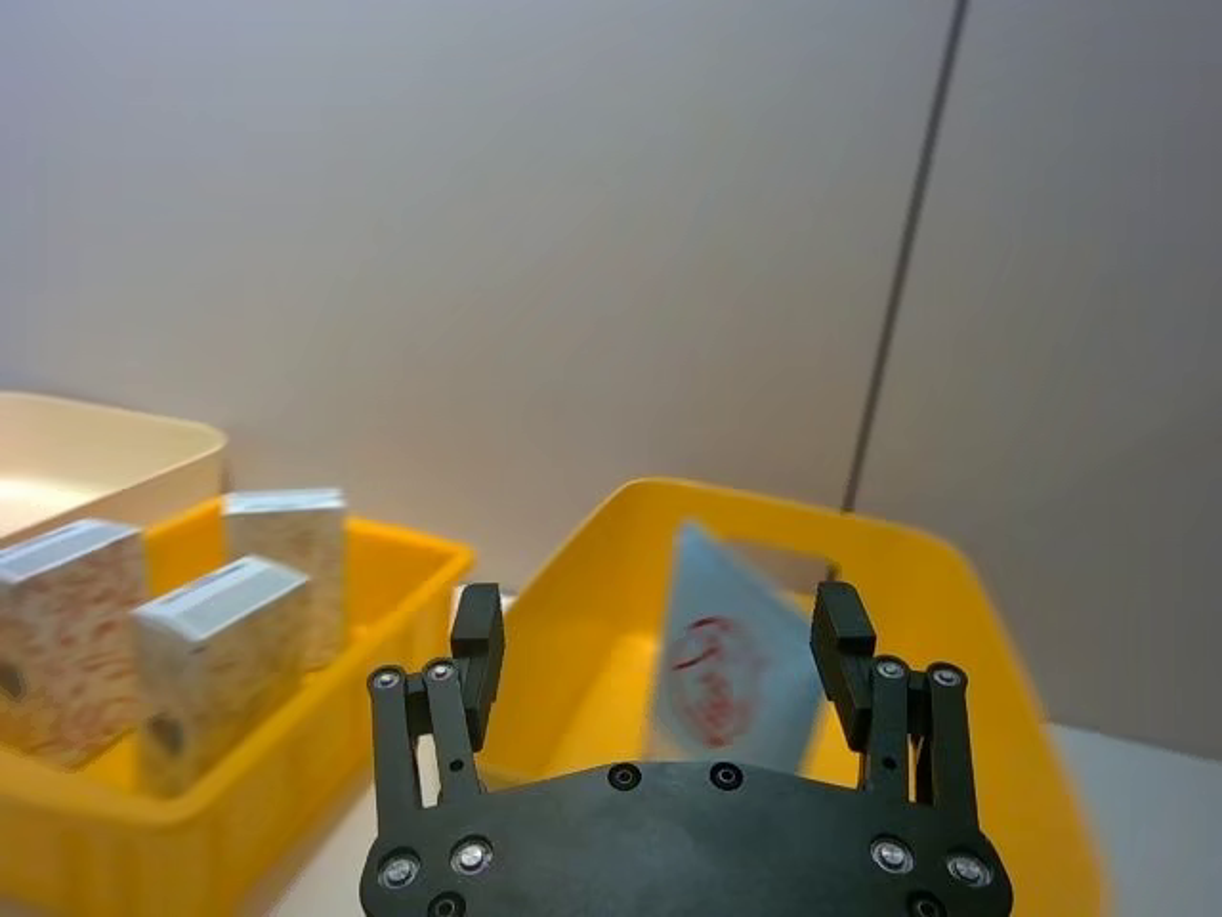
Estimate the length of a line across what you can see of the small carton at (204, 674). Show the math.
Actual size ~ 6.3 cm
Endpoints: (140, 677), (298, 672)
Size in the image = sqrt((298 - 140)**2 + (677 - 672)**2) = 158 px
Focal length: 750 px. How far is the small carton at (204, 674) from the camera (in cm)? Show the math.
Depth = focal length * actual size / size in the image = 750 * 6.3 / 158 = 29.9 cm
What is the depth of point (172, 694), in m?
0.287
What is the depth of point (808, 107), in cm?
42.3
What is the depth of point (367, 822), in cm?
33.8
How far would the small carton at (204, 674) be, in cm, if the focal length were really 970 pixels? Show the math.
Depth = focal length * actual size / size in the image = 970 * 6.3 / 158 = 38.7 cm
